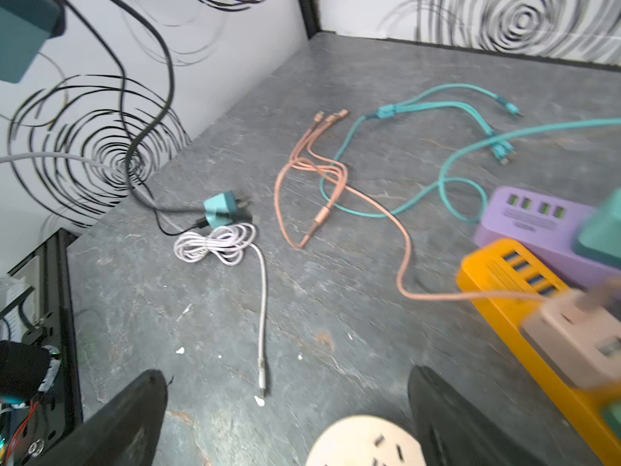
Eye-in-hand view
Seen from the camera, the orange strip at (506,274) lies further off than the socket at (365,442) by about 3 centimeters.
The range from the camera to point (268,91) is 55 centimeters.
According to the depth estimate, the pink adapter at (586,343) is 15 centimeters from the camera.
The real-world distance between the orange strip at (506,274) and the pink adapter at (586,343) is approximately 7 centimeters.
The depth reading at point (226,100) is 61 centimeters.
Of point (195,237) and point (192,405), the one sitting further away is point (195,237).
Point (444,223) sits 29 centimeters from the camera.
